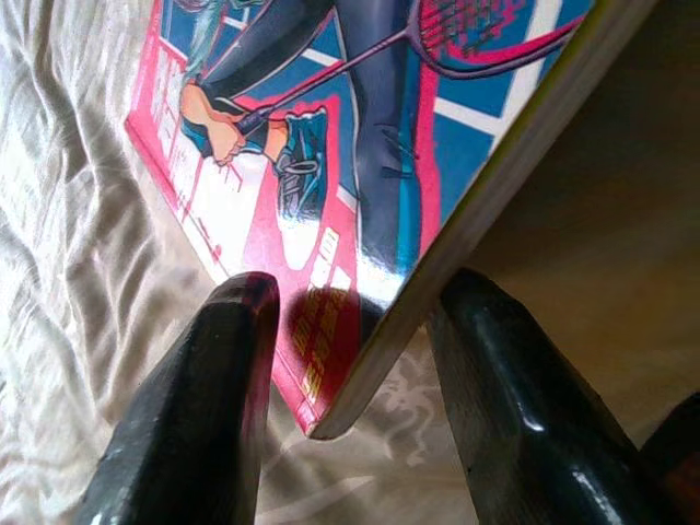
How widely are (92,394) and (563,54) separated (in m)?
0.286

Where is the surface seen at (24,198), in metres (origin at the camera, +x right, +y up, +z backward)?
(-0.290, 0.053, -0.390)

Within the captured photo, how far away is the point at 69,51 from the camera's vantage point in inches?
13.05

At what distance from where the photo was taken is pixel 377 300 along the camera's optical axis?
3.56 inches

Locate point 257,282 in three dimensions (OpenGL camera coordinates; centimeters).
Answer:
(-1.8, -0.5, -8.9)

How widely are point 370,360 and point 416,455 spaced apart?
39mm

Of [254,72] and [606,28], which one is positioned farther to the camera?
[254,72]

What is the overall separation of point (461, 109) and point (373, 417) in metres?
0.082

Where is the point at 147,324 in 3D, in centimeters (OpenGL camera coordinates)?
(-9.6, -3.2, -20.9)

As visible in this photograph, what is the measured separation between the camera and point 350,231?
100mm

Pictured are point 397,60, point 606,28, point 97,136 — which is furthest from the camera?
point 97,136

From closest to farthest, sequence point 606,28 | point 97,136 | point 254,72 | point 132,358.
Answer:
point 606,28 → point 254,72 → point 132,358 → point 97,136

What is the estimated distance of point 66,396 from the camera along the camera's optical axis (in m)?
0.290

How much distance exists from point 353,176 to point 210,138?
8.6 cm

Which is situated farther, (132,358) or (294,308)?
(132,358)

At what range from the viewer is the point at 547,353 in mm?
64

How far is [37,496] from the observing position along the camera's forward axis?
323 mm

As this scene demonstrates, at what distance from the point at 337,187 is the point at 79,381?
0.830ft

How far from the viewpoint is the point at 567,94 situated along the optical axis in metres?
0.070

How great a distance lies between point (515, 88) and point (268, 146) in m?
0.080

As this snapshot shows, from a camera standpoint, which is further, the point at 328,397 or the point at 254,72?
the point at 254,72

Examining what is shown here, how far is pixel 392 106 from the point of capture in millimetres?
94

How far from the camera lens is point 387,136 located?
94 millimetres
